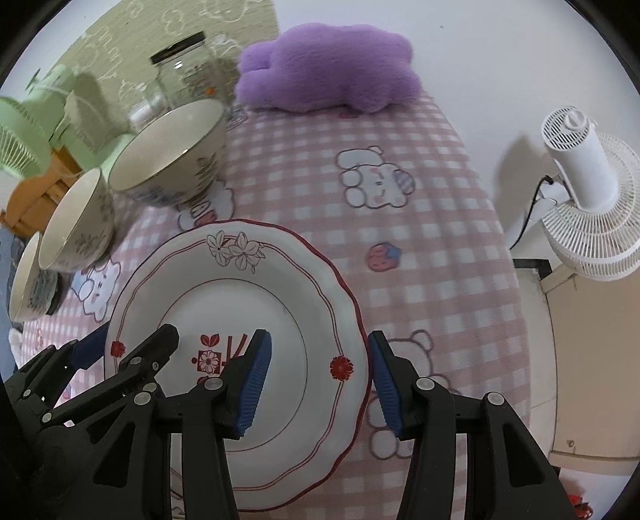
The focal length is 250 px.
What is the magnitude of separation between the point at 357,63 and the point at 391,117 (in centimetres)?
7.6

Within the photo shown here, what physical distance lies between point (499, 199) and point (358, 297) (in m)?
0.588

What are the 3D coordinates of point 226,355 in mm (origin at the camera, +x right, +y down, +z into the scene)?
(-52, 46, 129)

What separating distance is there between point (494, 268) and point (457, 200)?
0.215ft

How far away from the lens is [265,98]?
0.233 metres

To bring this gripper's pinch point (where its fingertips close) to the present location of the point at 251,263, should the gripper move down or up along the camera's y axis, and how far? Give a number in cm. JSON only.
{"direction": "up", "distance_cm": 4.3}

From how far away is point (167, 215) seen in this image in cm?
20.8

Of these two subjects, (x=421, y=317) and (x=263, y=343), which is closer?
(x=263, y=343)

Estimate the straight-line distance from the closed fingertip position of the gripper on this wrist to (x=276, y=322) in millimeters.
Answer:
26

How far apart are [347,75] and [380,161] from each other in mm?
115

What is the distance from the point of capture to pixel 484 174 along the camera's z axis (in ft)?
1.392

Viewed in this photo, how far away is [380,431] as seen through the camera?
0.392 feet

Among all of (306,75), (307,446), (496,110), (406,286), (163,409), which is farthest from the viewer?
(496,110)

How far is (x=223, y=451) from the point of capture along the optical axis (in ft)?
0.165

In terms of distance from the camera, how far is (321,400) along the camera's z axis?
97 mm

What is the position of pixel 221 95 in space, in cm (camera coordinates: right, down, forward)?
(-12.0, -22.2, 22.9)

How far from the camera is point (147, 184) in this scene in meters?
0.136

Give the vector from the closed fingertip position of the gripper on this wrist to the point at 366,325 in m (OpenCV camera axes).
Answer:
(0.028, -0.005, 0.018)

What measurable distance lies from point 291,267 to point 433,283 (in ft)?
0.314

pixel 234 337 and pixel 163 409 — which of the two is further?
pixel 234 337

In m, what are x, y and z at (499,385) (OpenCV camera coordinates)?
(0.120, 0.074, 0.118)

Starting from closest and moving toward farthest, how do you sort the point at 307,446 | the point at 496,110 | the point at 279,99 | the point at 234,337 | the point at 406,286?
the point at 307,446
the point at 234,337
the point at 406,286
the point at 279,99
the point at 496,110

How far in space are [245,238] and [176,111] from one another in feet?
0.618

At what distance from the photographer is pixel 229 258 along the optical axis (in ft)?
0.448

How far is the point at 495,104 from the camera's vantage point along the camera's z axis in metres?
0.265

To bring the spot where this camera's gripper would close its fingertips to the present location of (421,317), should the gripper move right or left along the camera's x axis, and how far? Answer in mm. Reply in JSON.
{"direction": "right", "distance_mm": 64}

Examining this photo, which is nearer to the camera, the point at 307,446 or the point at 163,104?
the point at 307,446
